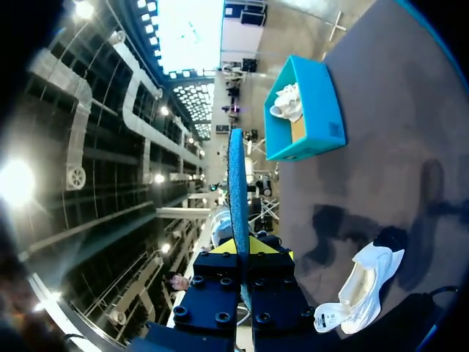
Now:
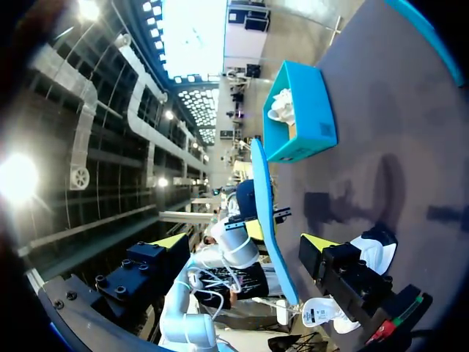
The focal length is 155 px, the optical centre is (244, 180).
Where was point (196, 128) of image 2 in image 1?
[192, 123]
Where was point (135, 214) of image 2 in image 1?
[132, 211]
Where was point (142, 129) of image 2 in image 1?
[137, 126]
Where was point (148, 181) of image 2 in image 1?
[144, 178]
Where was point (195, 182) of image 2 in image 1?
[191, 177]
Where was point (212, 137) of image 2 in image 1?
[207, 132]
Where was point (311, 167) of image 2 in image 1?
[316, 166]
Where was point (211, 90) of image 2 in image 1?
[206, 85]
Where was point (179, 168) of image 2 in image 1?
[175, 163]
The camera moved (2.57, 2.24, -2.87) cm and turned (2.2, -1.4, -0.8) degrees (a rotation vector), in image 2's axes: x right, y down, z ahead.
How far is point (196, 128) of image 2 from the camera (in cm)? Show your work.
Same point in image 1: (192, 123)
Lens distortion: too large to triangulate
Estimated depth ≈ 733.0 cm
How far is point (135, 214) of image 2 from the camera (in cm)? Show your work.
Same point in image 1: (132, 211)
Lens distortion: too large to triangulate
Estimated depth ≈ 465.5 cm
